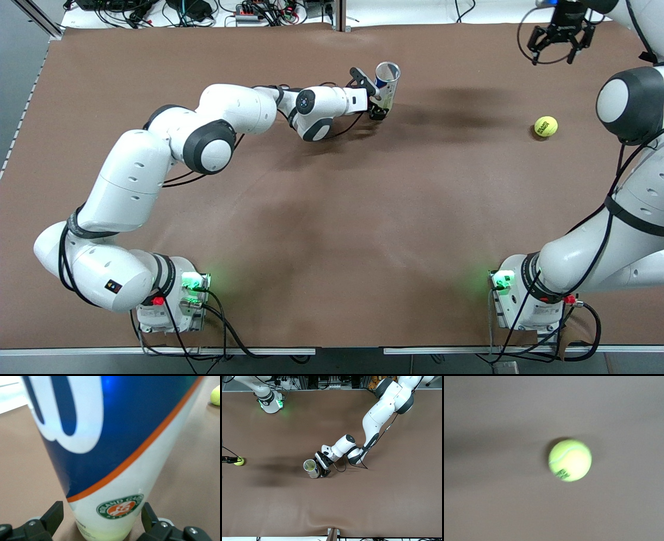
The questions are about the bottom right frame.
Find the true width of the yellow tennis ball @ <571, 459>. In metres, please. 0.068 m, roughly.
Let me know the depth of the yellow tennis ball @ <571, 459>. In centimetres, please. Maybe 35.0 cm.
